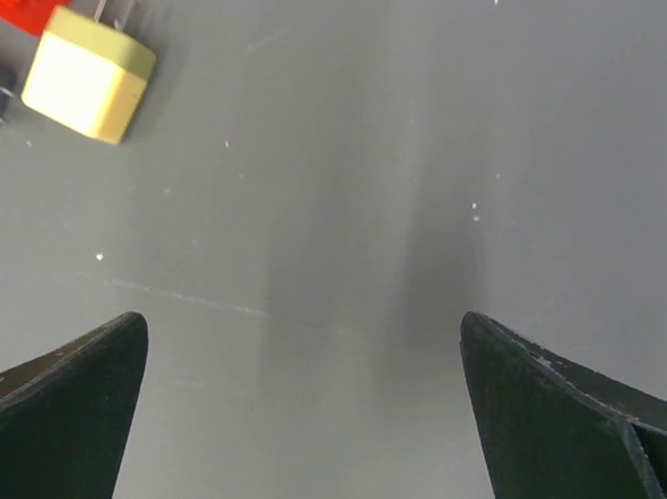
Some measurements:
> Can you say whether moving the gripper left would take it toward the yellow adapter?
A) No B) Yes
B
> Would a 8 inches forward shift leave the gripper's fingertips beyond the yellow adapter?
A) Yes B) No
A
